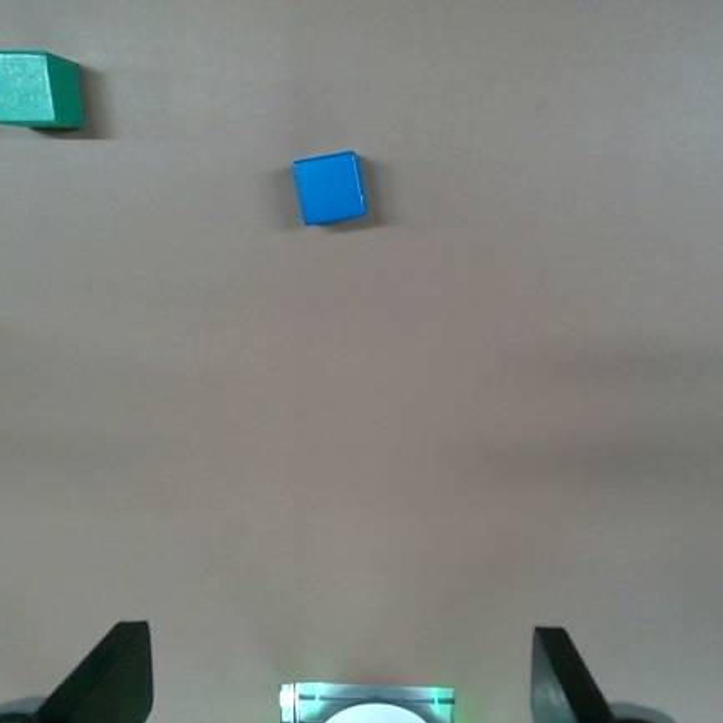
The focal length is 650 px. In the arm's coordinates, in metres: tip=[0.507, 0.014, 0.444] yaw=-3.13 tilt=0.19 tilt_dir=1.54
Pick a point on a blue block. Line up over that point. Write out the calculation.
Blue block: pixel (329, 180)
Where the gripper would land: (377, 324)
Error right in the picture ≈ -0.034 m
Error up in the picture ≈ 0.123 m
Picture right, in the arm's axes = (cos(yaw), sin(yaw)) = (cos(-3.13), sin(-3.13)) = (-1.000, -0.012)
Picture up, in the arm's axes = (-sin(yaw), cos(yaw)) = (0.012, -1.000)
Move = error right × picture right + error up × picture up = -0.034 × (-1.000, -0.012) + 0.123 × (0.012, -1.000) = (0.035, -0.123) m
New position = tip + move = (0.507, 0.014) + (0.035, -0.123) = (0.542, -0.109) m
Length of the move = √(0.035² + (-0.123)²) = 0.128 m
Lined up already (within 0.02 m)? 0.128 ≥ 0.02, so no
